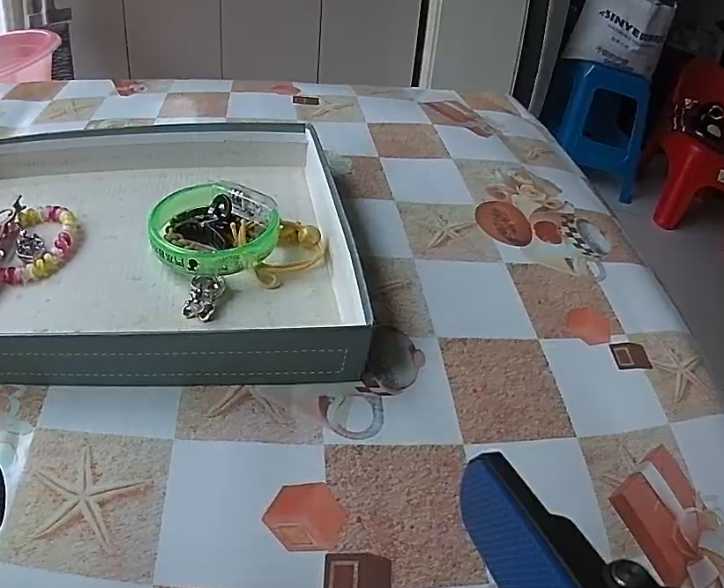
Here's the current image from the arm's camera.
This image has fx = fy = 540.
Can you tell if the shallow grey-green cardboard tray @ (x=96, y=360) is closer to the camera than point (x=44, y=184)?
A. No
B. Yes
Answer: B
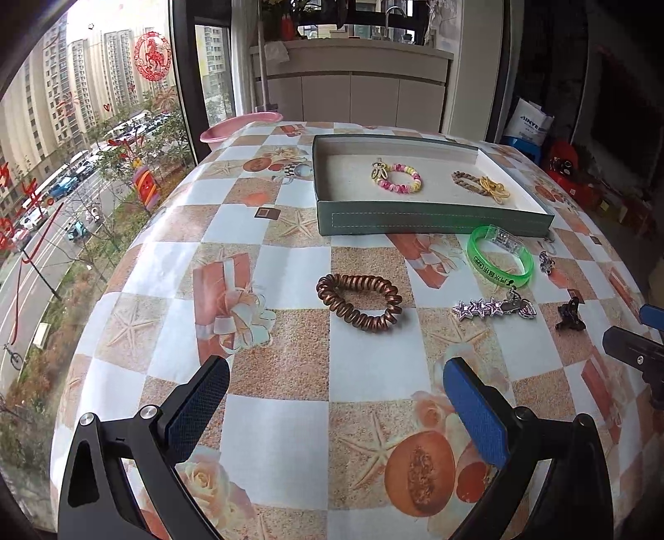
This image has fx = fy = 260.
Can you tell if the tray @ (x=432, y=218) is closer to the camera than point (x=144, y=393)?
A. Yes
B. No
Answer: B
